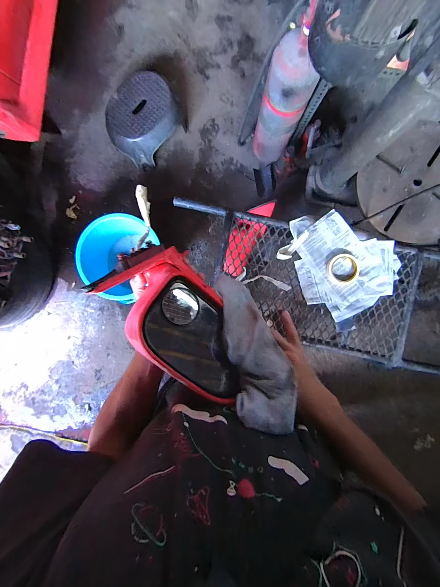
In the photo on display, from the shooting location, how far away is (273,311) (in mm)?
809

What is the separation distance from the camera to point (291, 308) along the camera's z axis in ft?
2.656

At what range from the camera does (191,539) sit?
0.165m

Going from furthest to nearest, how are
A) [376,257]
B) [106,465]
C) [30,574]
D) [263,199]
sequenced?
1. [263,199]
2. [376,257]
3. [106,465]
4. [30,574]

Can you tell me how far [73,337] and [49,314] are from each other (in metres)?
0.191

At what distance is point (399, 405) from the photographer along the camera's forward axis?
1344 mm

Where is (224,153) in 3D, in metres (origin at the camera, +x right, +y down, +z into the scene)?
(0.023, -0.780, 1.324)

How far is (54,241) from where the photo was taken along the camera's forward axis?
136.3cm

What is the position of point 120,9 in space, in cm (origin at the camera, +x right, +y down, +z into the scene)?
(-57.2, -163.7, 136.8)

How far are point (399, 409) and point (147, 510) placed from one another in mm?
1654

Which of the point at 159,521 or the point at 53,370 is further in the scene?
the point at 53,370

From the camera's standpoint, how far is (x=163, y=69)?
136.6 centimetres

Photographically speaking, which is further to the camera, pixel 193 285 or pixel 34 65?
pixel 34 65

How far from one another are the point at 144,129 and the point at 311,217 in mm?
899

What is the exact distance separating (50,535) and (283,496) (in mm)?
185

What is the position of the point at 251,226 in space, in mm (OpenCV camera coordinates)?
(106, -225, 801)

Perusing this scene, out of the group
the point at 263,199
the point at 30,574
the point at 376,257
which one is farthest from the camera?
the point at 263,199

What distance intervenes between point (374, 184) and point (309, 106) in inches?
17.63

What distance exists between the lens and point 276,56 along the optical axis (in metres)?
0.768

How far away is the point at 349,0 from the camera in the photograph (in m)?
0.294

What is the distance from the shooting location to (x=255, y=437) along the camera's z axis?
0.872 ft

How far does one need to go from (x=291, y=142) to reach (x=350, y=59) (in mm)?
862

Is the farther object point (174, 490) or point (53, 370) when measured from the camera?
point (53, 370)
